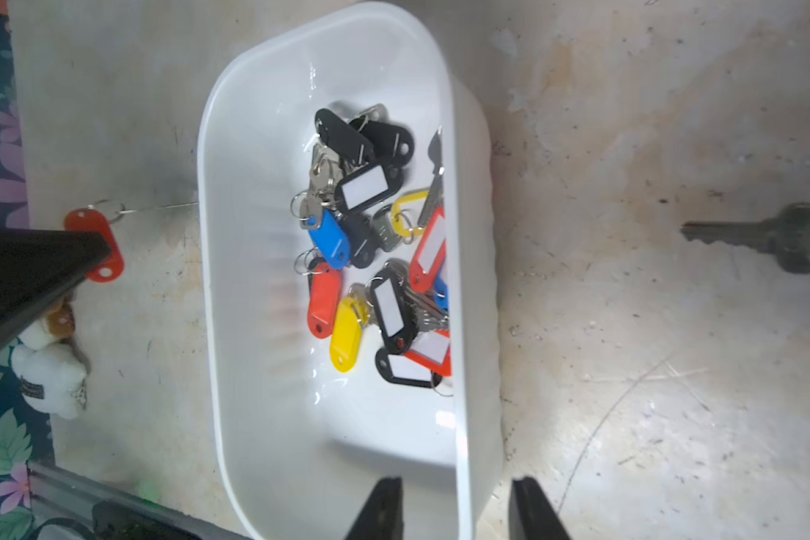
Along the gripper's pointing direction, would the blue-tag key at pixel (790, 240) lie beyond a 10 centimetres advance?
No.
For the gripper to line up with the blue-tag key at pixel (790, 240), what vertical move in the gripper's own frame is needed, in cm?
3 centimetres up.
Which way, and how far, should the hand shift sideways to be centered on the blue-tag key at pixel (790, 240), in cm?
13 centimetres right.
